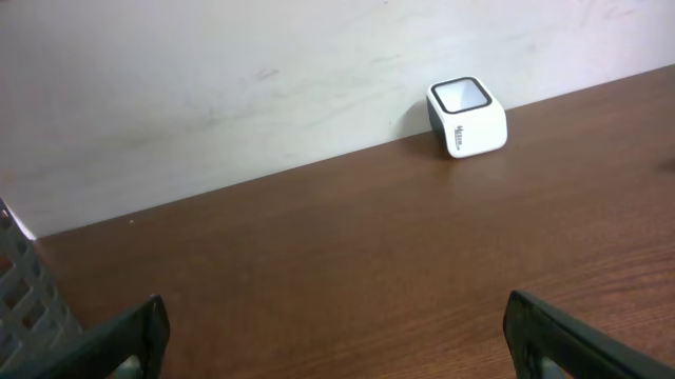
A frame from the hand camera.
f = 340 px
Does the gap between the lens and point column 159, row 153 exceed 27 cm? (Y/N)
Y
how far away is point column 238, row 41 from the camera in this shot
53.4 cm
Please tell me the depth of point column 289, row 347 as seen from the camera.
29.9 cm
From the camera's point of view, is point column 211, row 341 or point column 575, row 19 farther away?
point column 575, row 19
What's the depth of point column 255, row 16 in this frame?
52.1 cm
